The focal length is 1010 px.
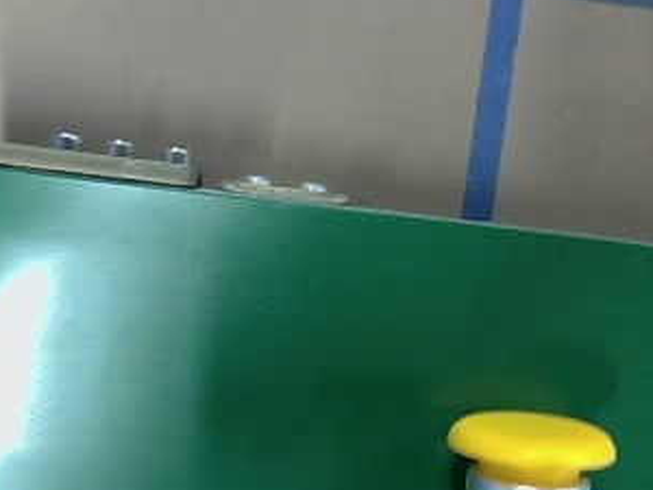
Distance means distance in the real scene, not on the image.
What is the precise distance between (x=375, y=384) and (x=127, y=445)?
0.068m

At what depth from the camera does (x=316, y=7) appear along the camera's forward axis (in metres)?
0.328

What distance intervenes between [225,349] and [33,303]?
5.1cm

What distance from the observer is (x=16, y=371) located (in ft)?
0.850

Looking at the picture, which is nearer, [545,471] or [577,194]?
[545,471]

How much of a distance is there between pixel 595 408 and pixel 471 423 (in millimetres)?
34

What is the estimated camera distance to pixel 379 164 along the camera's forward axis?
0.331m

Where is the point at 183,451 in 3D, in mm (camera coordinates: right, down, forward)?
(-38, 55, 263)

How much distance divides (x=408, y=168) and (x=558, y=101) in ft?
0.171

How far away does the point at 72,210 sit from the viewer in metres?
0.258

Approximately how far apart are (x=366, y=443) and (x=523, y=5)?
0.501 feet

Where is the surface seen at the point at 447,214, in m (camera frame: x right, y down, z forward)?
(0.039, -0.010, 0.332)

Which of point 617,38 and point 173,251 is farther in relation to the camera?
point 617,38

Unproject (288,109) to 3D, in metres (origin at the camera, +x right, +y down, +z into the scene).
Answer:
(-0.012, -0.043, 0.329)

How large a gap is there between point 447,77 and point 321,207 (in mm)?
91

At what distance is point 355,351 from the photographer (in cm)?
26.5

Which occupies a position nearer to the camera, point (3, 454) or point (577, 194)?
point (3, 454)

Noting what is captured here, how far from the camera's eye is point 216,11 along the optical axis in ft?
1.072

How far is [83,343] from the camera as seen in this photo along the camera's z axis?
0.852 feet

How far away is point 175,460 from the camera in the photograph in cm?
26.3

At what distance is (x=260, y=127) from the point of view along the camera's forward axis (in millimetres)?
328
